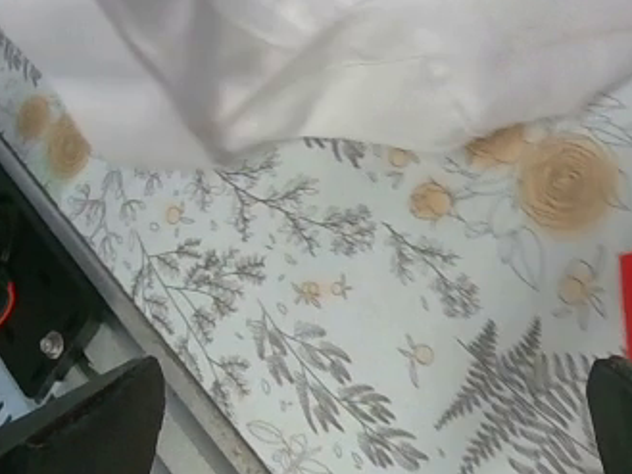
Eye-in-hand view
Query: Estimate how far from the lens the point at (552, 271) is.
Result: about 28.9 centimeters
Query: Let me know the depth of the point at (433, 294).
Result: about 31.4 centimeters
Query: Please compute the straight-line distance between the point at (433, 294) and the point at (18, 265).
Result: about 25.2 centimeters
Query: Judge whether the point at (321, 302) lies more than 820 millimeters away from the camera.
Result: no
